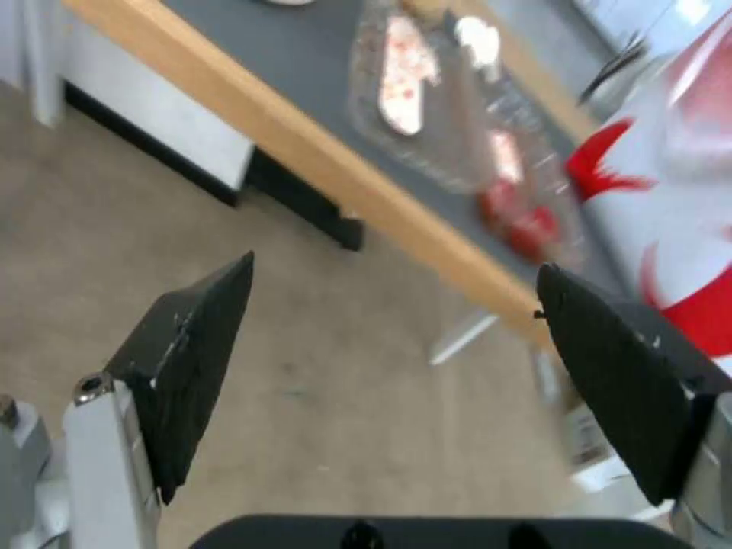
Looking at this photo, what's the depth of the point at (690, 239)?
35.6 cm

Find the depth of the point at (187, 214).
105.1 cm

At what distance from the camera does the point at (688, 319) appear?
35.8 cm

